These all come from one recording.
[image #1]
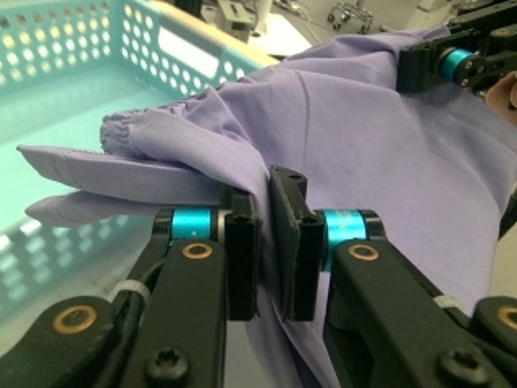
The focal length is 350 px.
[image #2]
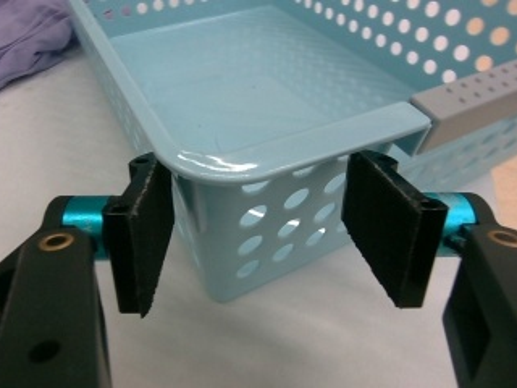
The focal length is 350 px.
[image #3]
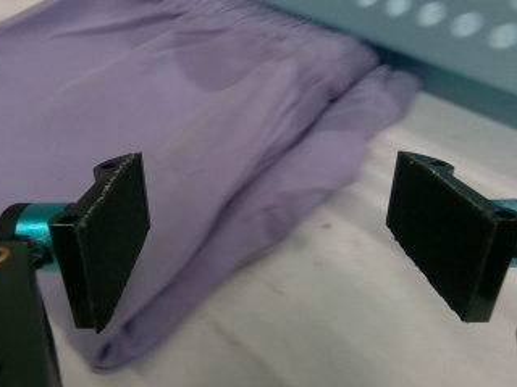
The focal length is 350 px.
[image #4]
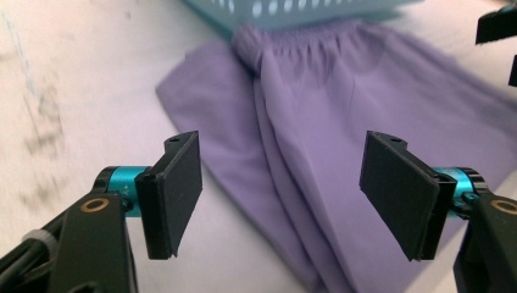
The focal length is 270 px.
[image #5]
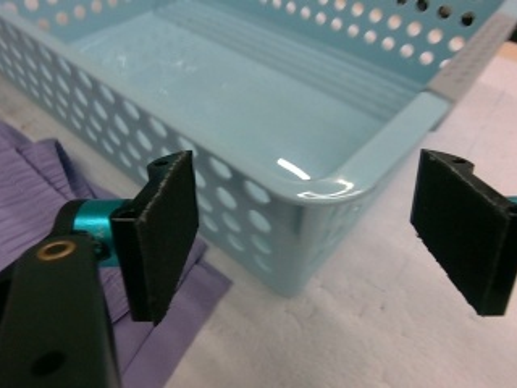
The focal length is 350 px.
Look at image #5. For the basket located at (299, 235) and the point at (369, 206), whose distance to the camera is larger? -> The point at (369, 206).
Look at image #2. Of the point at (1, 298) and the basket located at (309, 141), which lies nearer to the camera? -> It's the point at (1, 298).
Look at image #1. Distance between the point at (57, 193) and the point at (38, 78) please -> Roughly 14.8 cm in a straight line.
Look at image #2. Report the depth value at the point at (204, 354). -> It's 12.7 cm away.
